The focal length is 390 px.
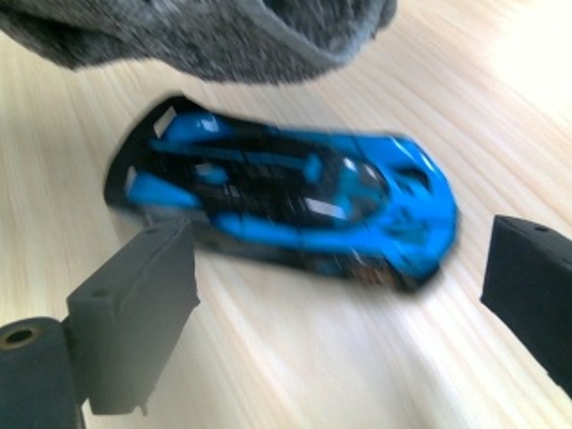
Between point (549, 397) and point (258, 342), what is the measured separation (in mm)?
108

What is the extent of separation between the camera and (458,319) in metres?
0.151

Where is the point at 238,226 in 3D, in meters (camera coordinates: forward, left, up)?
(0.158, 0.019, -0.005)

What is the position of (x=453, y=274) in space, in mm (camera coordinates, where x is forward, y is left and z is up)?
(161, -71, -25)

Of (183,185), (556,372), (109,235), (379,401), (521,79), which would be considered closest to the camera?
(556,372)

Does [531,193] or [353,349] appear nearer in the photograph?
[353,349]

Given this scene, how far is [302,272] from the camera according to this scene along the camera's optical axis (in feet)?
0.556

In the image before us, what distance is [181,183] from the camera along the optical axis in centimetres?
16.9

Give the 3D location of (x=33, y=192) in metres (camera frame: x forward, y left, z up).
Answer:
(0.214, 0.135, 0.012)

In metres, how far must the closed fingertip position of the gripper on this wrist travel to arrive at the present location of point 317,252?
0.039

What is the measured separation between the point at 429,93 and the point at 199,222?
0.150m

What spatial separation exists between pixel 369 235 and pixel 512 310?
76 millimetres

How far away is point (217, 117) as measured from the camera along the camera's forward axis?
0.610 feet

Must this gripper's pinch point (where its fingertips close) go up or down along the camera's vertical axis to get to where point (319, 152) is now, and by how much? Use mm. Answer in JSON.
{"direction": "up", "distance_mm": 32}

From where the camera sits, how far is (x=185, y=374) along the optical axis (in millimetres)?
153

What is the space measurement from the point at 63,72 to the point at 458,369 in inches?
11.57

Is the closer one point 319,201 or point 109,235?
point 319,201

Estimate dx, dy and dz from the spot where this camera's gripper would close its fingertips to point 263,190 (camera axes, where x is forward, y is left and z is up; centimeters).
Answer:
(4.5, 2.4, 1.6)

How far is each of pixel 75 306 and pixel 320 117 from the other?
17.9cm

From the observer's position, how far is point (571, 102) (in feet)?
0.664

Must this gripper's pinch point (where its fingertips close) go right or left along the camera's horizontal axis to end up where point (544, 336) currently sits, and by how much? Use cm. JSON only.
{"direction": "right", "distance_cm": 3.1}

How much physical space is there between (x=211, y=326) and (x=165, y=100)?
10.8cm

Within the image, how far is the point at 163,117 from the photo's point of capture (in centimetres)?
18.6

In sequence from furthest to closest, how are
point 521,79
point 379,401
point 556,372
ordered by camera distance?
point 521,79 > point 379,401 > point 556,372

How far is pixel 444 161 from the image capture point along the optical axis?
19.2 cm

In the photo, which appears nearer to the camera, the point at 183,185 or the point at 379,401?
the point at 379,401

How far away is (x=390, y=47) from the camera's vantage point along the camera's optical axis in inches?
9.60
